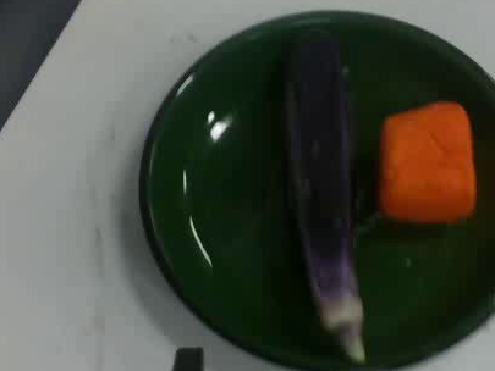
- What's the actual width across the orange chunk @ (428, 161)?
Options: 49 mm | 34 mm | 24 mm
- 49 mm
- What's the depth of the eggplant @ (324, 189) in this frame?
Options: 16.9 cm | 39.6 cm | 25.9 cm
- 39.6 cm
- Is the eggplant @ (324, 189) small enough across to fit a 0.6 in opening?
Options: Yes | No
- No
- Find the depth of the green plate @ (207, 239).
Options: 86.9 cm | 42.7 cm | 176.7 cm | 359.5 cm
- 42.7 cm
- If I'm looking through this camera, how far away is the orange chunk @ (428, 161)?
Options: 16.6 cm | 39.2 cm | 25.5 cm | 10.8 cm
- 39.2 cm
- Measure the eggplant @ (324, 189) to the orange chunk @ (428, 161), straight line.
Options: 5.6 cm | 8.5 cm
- 5.6 cm
